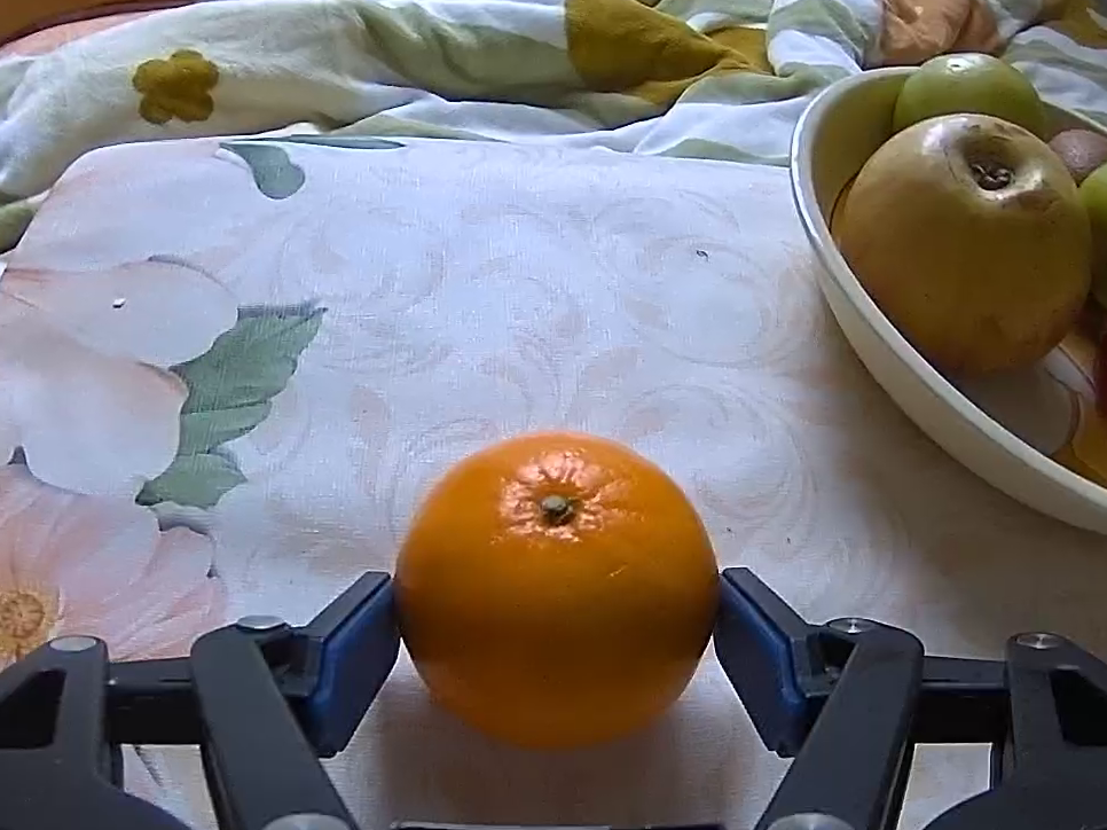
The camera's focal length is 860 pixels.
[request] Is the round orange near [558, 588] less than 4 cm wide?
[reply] no
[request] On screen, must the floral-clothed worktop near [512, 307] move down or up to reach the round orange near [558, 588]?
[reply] down
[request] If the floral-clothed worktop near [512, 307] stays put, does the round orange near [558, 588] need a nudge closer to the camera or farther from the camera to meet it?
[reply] farther
